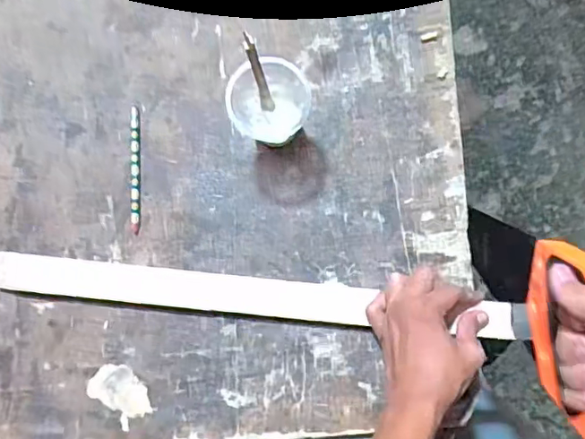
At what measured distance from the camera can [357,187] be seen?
0.550 meters

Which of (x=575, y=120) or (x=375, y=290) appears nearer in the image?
(x=375, y=290)

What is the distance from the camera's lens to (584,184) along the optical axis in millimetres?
1270

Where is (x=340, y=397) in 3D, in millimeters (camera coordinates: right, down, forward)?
(48, 176, 538)

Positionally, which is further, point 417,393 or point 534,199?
point 534,199

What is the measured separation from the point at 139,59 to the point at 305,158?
197 millimetres

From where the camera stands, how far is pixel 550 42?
4.220ft

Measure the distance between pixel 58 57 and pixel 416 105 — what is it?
0.363 meters

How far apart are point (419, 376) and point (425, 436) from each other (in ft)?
0.162

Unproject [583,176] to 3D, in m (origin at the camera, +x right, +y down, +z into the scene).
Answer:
(0.698, -0.104, 1.272)

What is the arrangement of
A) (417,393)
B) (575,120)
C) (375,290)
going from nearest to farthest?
(417,393), (375,290), (575,120)

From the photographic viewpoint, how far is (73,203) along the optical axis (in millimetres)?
558

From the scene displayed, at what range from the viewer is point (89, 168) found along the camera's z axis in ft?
1.829

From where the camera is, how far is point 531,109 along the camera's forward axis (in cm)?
128.5

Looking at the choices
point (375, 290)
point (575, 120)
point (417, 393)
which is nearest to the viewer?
point (417, 393)

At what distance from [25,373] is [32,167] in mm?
202

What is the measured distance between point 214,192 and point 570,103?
106.9 centimetres

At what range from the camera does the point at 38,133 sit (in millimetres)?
562

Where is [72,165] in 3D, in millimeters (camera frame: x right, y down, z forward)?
(-219, -54, 559)

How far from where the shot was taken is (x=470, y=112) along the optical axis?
1290 millimetres

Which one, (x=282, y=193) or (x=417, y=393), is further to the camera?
(x=282, y=193)

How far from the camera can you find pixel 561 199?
4.187ft

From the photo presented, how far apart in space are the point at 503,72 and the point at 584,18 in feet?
0.771
